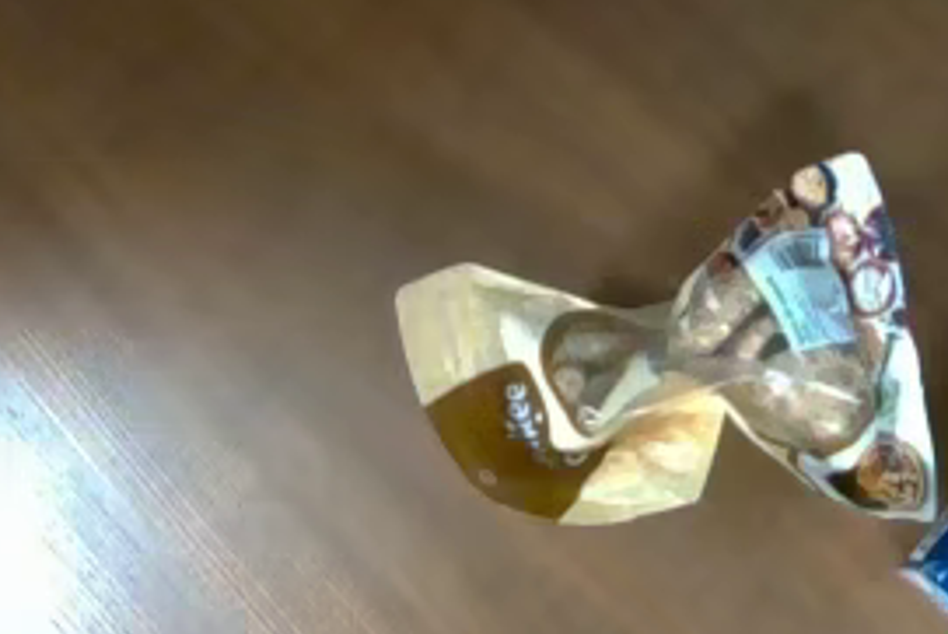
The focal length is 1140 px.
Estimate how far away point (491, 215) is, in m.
0.51
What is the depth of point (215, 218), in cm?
53.0
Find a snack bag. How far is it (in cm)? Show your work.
Position in the image: (585, 394)
Endpoints: (456, 459), (907, 330)
Span in the image = sqrt((907 - 456)**2 + (459 - 330)**2) = 469 px
Physical span ~ 18.0 cm
Distance = focal length * physical span / span in the image = 1140 * 18.0 / 469 = 43.8 cm
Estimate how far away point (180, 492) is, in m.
0.50
